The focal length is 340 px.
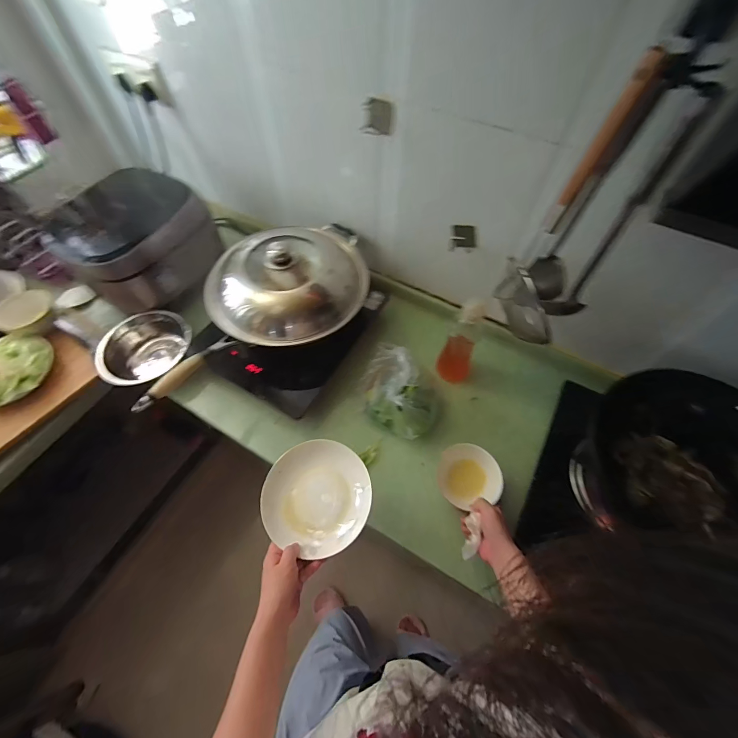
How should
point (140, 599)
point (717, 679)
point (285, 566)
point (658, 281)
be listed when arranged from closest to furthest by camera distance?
point (285, 566)
point (717, 679)
point (658, 281)
point (140, 599)

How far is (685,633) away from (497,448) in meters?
0.40

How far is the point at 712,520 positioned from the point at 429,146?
0.80 meters

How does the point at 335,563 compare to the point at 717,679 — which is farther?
the point at 335,563

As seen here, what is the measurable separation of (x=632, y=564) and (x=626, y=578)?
3.0 cm

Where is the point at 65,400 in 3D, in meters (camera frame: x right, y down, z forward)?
(-0.673, 0.070, 0.762)

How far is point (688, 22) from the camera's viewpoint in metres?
0.37

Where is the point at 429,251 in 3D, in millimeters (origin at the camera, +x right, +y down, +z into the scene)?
(135, -260, 758)

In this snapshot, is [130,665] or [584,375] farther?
[130,665]

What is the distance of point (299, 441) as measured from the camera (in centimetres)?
76.0

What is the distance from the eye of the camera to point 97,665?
1164 millimetres

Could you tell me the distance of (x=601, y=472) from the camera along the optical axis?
63.2 cm

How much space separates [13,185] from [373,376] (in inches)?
38.19

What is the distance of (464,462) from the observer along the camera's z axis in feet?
2.07

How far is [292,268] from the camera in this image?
0.71 m

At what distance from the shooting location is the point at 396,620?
4.091ft

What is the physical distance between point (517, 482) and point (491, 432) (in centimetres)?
11.1

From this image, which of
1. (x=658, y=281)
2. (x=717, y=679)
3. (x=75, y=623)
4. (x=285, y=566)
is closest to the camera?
(x=285, y=566)

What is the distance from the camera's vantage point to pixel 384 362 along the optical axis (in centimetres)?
71.1

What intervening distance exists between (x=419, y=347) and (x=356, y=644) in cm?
69.7

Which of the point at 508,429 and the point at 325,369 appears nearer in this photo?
the point at 508,429

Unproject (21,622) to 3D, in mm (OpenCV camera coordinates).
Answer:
(-1068, 779, 1054)

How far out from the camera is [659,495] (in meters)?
0.59
